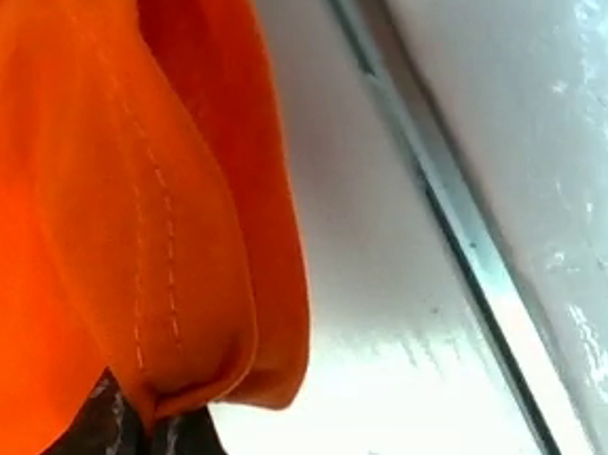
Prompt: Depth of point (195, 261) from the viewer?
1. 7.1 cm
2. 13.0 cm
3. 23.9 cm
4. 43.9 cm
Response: 2.

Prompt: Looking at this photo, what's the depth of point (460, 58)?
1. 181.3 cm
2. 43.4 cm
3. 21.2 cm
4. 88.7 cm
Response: 3.

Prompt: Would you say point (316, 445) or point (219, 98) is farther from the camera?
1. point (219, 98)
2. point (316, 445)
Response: 2.

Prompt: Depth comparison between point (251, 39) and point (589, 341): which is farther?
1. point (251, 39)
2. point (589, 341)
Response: 2.

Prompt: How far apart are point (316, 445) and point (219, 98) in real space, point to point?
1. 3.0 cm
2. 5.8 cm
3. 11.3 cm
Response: 3.

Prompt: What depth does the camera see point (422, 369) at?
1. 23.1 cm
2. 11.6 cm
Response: 1.

